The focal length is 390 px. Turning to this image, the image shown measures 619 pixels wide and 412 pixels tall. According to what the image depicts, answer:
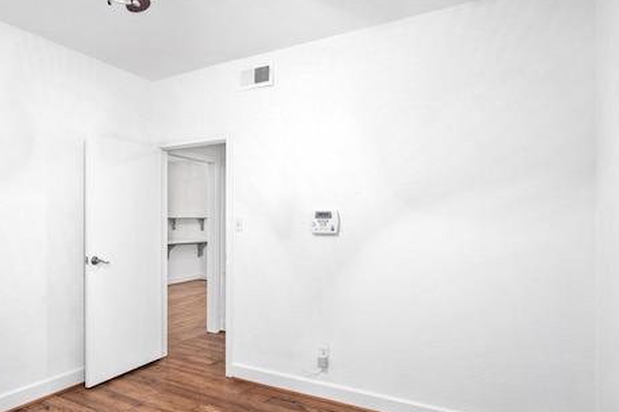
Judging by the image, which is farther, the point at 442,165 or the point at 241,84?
the point at 241,84

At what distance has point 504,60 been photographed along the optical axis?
2.54 m

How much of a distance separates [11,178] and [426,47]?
296 centimetres

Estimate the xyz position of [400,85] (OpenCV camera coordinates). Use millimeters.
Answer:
(594, -796, 2784)

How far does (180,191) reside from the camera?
7.33 metres

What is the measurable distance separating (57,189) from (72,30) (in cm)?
116

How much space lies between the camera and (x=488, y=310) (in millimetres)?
2467

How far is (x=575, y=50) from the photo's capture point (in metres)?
2.40

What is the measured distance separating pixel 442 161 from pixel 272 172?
4.12 feet

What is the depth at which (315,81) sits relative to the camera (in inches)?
120

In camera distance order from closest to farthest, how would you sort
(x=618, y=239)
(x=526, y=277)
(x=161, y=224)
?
(x=618, y=239) → (x=526, y=277) → (x=161, y=224)

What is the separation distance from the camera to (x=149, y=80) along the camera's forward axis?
373cm

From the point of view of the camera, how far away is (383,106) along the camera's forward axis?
9.24ft

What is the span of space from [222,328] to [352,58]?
10.8 feet

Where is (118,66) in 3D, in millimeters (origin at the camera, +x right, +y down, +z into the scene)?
(-1699, -1224, 3406)

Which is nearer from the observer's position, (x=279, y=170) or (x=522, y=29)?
(x=522, y=29)

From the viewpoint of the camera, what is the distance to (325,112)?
9.82 feet

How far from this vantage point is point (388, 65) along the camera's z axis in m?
2.83

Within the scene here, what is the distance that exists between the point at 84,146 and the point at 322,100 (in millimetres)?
1959

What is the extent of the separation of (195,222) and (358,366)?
19.8 ft

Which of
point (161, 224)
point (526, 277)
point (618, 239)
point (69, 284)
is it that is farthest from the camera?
point (161, 224)

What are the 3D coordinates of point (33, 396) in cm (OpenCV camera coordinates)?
(-203, 139, 257)

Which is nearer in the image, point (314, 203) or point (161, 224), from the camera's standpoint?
point (314, 203)
